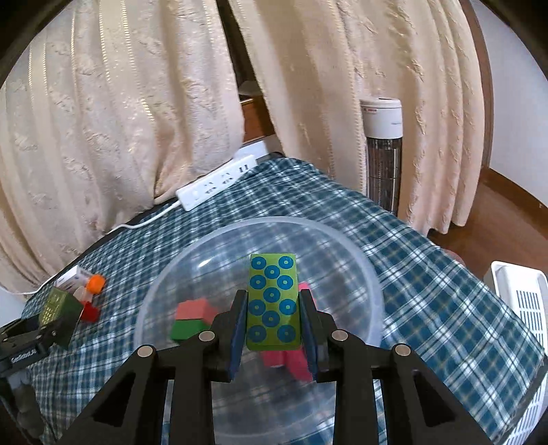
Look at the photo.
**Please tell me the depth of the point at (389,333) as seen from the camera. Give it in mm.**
140

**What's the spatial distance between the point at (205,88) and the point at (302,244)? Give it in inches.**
12.3

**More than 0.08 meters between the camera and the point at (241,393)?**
yes

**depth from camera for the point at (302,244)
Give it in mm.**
243

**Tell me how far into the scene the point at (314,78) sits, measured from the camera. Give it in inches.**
13.9

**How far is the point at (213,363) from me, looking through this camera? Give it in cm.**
6.5

